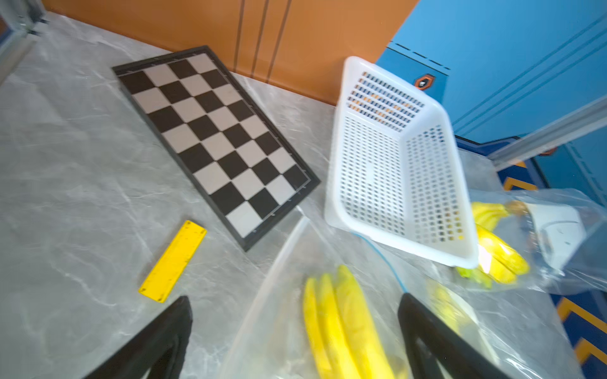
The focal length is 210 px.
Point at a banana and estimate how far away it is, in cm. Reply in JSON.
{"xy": [365, 348], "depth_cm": 23.8}
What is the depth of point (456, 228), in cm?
36.6
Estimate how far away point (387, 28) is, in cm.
39.1
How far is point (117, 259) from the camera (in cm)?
25.5
